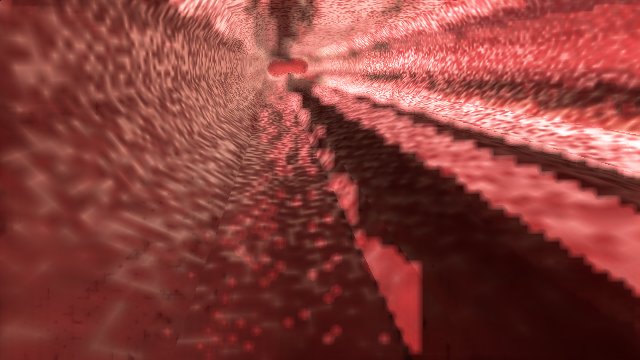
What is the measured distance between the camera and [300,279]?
65mm

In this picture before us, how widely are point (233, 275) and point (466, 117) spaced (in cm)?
21.6

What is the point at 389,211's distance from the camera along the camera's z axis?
0.075m

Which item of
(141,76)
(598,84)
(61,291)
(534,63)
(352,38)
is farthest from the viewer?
(352,38)

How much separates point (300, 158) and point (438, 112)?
159 mm

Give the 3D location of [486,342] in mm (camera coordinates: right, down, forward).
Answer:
(28, 27, 39)

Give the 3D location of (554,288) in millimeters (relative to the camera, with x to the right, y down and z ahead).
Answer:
(43, 20, 42)

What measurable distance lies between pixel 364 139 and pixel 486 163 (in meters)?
0.064

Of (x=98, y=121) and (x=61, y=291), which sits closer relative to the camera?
(x=61, y=291)

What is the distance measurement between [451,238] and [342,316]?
3.3 cm

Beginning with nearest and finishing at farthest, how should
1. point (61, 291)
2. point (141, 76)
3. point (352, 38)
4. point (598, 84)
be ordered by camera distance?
point (61, 291) → point (141, 76) → point (598, 84) → point (352, 38)

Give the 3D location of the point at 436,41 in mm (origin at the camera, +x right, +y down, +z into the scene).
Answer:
(140, -166, 281)

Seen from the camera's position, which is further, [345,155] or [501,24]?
[501,24]

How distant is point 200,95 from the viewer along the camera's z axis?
0.149m

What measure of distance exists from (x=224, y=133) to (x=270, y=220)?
0.291ft

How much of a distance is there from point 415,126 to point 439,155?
0.118 ft

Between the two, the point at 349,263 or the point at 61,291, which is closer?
the point at 61,291

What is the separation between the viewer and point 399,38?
1.163 ft

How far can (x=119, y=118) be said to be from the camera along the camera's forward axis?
0.239ft

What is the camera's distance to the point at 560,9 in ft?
0.514

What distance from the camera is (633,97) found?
12.7 cm

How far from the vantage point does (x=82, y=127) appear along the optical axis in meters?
0.059

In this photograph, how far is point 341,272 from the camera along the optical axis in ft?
0.215
